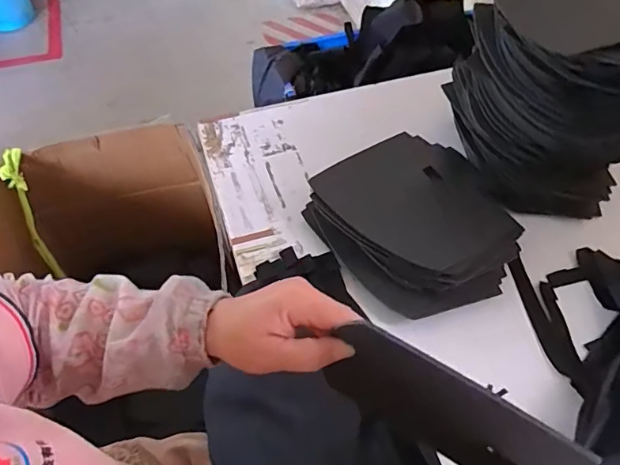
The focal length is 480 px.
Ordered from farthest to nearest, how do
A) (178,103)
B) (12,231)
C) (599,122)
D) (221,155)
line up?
(178,103)
(12,231)
(221,155)
(599,122)

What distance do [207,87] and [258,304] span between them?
201.1 centimetres

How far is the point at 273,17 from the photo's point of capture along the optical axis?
2264mm

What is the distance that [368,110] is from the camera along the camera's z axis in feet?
2.804

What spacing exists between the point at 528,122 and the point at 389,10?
68.2 cm

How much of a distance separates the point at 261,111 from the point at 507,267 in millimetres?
476

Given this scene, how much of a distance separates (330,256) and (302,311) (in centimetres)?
33.9

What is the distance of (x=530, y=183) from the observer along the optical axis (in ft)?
2.191

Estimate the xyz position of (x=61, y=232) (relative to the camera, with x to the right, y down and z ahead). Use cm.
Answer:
(-63.9, 0.1, 124.1)

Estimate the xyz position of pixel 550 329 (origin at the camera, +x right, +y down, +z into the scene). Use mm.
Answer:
(303, 123, 614)

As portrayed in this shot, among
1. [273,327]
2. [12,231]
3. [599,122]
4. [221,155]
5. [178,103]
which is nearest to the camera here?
[273,327]

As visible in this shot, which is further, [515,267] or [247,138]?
[247,138]

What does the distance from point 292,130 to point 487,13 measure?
34.4 cm

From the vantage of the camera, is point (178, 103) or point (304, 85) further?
point (178, 103)

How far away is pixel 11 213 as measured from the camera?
101.6 centimetres

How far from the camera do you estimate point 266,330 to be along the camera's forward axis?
33.0 cm

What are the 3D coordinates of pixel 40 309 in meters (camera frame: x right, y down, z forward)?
(-0.213, 0.061, 0.383)

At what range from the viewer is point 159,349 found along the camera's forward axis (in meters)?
0.356

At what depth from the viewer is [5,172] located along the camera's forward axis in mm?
953

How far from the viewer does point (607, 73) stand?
1.777 feet

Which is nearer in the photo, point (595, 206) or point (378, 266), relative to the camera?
point (378, 266)

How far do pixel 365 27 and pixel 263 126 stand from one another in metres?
0.539

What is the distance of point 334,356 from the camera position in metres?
0.332
